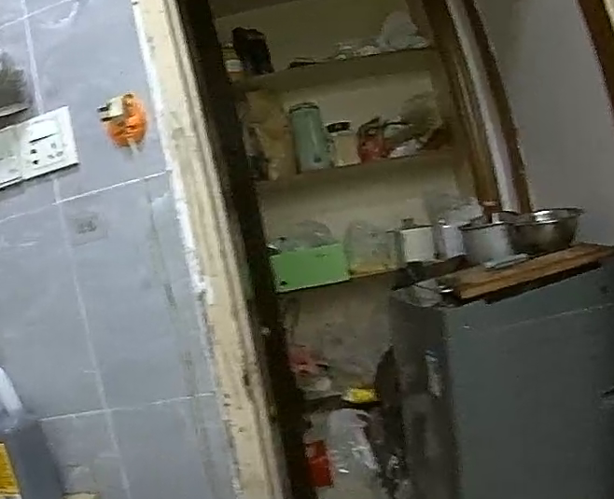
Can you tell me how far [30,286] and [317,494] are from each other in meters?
1.190

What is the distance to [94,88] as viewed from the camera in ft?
2.438

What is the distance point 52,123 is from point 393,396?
1307mm

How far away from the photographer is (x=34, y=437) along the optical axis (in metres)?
0.679

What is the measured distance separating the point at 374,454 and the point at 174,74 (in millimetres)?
1342

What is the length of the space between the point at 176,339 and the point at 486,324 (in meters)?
0.646

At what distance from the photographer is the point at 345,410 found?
70.95 inches

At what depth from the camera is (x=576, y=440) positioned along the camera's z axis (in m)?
1.128

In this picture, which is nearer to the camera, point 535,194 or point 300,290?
point 535,194

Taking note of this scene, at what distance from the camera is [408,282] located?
1.953 meters

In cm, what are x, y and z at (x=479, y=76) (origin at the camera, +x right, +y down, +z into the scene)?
(62.5, -62.9, 193.1)

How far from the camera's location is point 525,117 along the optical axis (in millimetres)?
1701

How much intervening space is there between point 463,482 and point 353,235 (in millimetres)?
1136

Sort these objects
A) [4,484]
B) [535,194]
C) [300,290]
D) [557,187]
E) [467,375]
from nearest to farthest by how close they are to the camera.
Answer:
[4,484] < [467,375] < [557,187] < [535,194] < [300,290]

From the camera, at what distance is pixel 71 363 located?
74.4 centimetres

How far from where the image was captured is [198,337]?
749 millimetres

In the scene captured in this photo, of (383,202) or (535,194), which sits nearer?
(535,194)

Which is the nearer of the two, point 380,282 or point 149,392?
point 149,392

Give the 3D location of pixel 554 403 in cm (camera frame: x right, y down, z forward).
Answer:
(54.3, 29.9, 112.1)

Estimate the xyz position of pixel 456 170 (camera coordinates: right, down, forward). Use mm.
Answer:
(572, -313, 2128)

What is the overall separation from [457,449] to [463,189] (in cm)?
121.2

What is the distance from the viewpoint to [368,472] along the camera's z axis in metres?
1.638

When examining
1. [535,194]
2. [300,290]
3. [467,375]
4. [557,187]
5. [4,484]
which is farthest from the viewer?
[300,290]
